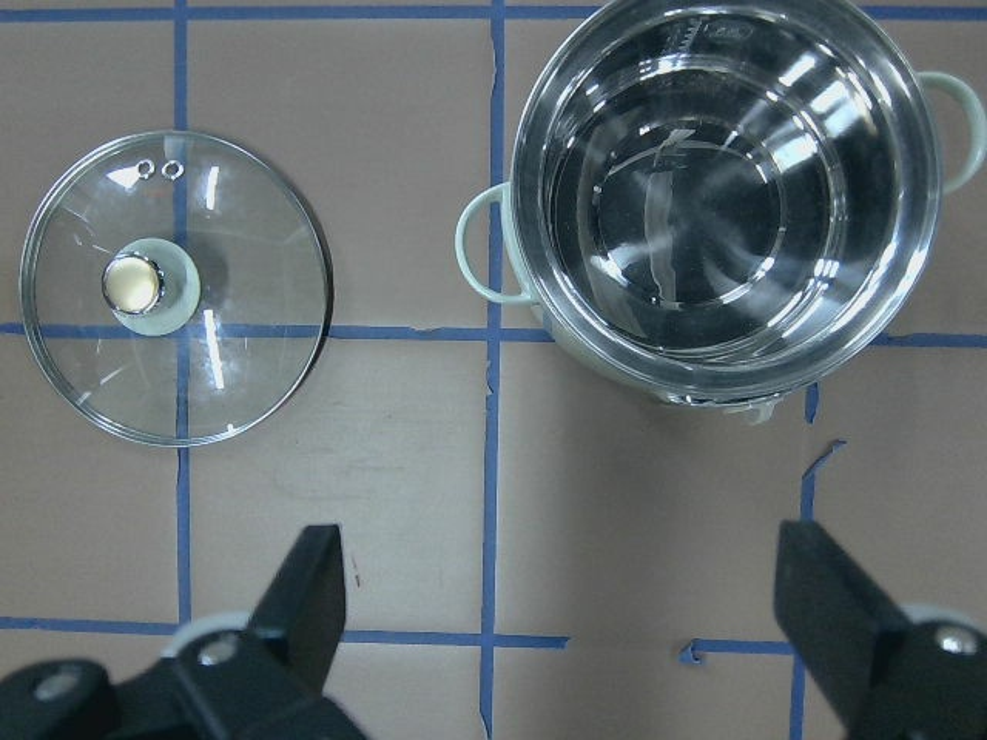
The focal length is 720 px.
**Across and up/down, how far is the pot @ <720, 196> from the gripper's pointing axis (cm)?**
12.6 right / 8.4 up

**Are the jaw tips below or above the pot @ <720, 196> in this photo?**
below

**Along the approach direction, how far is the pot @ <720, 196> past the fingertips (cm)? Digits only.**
35.8

